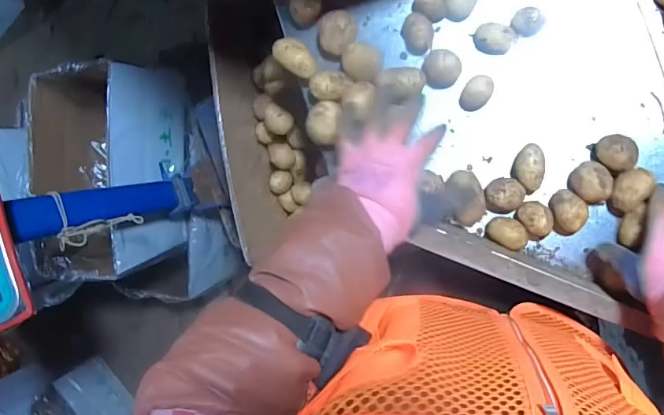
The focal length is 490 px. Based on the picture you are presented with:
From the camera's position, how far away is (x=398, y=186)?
451 mm

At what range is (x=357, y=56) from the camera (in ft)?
1.663

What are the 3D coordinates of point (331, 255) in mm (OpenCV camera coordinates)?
(-1, 39, 396)

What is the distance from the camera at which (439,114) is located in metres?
0.529

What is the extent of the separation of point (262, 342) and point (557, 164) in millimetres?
369

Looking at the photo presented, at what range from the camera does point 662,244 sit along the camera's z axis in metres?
0.387

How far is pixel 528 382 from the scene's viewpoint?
263mm

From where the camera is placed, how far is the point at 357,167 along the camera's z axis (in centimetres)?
47.4

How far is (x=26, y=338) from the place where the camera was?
1672 millimetres

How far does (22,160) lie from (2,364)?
3.922 feet

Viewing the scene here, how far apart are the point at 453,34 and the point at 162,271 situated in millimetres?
912

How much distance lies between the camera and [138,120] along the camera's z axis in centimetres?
91.1

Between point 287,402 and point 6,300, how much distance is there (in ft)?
1.197

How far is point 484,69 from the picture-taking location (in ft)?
1.663

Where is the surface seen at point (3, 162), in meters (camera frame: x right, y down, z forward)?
(-0.751, -0.109, 0.906)

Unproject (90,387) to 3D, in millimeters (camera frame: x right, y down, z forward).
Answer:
(-825, 560, 1379)
